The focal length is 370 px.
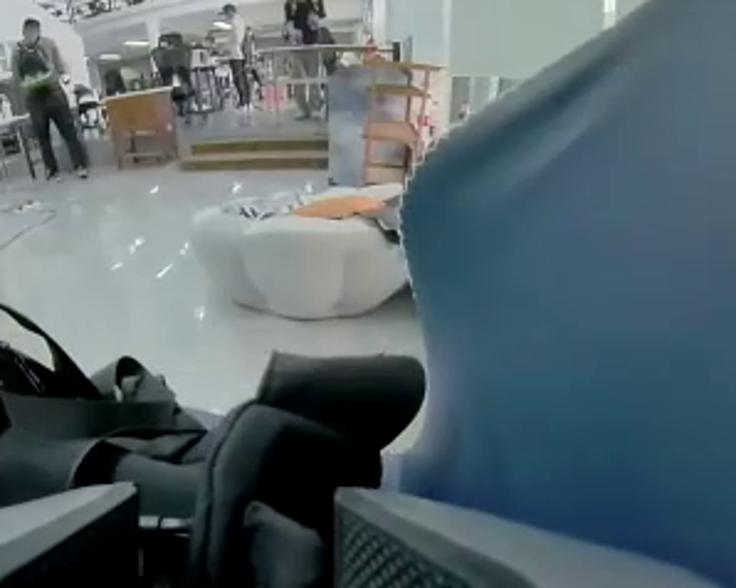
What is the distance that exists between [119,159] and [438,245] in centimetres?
412.3

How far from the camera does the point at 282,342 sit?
1091 mm

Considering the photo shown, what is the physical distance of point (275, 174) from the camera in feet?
9.204

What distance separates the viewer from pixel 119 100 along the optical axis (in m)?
2.761

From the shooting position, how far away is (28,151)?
9.424 feet

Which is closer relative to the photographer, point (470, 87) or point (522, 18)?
point (522, 18)

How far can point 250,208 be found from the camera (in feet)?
4.536

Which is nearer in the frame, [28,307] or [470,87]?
[28,307]

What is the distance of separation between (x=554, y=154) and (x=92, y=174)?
4131 millimetres

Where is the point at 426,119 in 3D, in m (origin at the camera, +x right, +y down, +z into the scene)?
(0.396, -1.054, 2.268)

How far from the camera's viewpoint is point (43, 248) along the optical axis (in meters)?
1.517

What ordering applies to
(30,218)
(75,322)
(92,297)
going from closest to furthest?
(75,322) → (92,297) → (30,218)

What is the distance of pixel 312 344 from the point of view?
1095 millimetres

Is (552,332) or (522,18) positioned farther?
(522,18)

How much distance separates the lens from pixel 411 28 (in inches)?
87.95

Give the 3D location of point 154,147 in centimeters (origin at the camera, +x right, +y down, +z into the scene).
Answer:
(-206.2, -154.1, 318.0)

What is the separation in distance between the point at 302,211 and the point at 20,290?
131.9cm

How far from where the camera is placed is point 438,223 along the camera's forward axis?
8.85 inches

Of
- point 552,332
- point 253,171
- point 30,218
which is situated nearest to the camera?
point 552,332

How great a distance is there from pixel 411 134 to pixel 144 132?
270.9cm

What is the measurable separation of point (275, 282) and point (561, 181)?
2.948ft

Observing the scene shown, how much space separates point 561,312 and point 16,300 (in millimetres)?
1790

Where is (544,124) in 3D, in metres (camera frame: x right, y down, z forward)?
(0.086, -0.077, 0.173)
